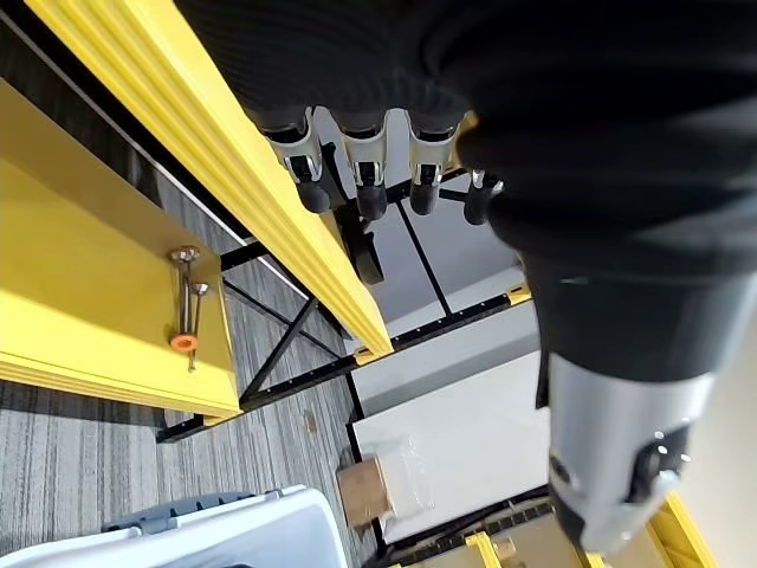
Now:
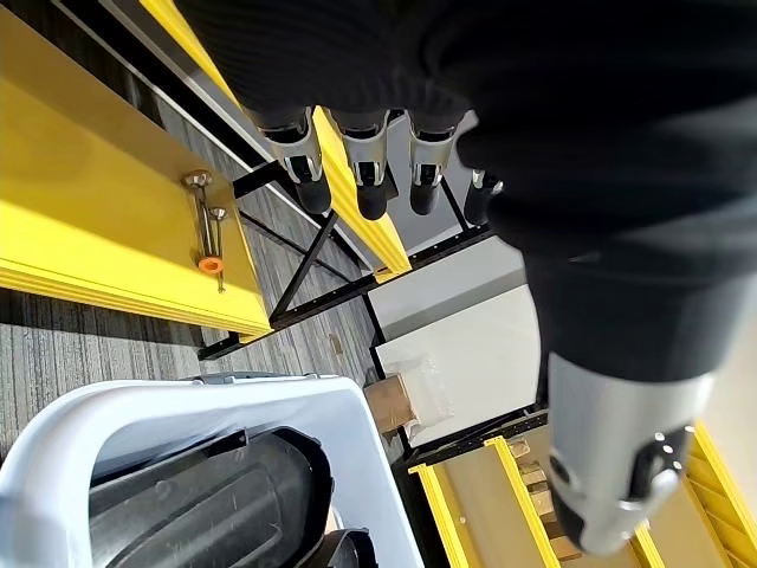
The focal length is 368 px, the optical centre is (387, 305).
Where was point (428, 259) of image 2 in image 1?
[411, 342]
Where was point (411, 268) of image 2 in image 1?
[392, 350]
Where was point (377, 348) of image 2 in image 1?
[355, 425]
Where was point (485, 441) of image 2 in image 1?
[467, 539]
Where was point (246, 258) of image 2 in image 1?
[224, 333]
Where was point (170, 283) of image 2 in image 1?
[136, 363]
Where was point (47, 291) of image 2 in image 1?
[2, 373]
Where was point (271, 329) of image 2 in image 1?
[240, 411]
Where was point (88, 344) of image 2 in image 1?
[36, 426]
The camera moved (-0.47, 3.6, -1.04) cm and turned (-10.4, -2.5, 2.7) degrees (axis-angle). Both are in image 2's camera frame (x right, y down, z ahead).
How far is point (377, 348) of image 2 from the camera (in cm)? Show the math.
Match in image 1: (355, 425)
Lens distortion: small
Without the rotation = (355, 425) rotated by (10.4, 2.5, -2.7) degrees = (376, 355)
Parallax in y = 355 − 348 = 7 px, too small to triangulate
Depth by eye ≈ 191.3 cm
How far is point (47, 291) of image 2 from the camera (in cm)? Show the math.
Match in image 1: (2, 373)
Lens distortion: small
Without the rotation = (2, 373) rotated by (10.4, 2.5, -2.7) degrees = (43, 321)
Parallax in y = 321 − 291 = 30 px
Pixels from centre = 321 − 305 = 16 px
Depth = (focal length × move down − pixels from centre × move ahead) / parallax = (368 × 3.6 − 16 × (-1.04)) / 30 = (1324.8 − (-16.64)) / 30 = 1341.44 / 30 = 44.7 cm
